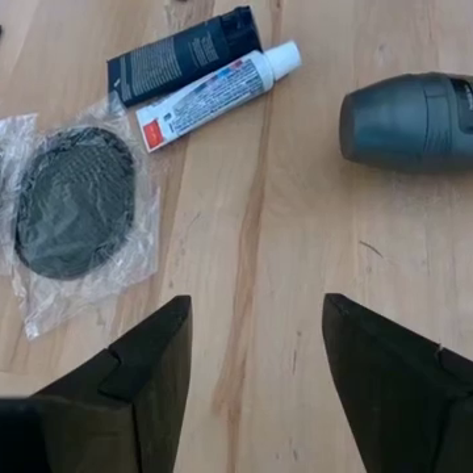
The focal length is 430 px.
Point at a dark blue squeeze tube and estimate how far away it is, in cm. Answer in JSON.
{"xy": [176, 59], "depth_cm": 25.5}
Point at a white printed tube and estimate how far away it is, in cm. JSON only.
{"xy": [246, 78], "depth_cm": 24.0}
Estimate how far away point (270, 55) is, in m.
0.24
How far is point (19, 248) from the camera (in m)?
0.24
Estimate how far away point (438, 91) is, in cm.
18.9
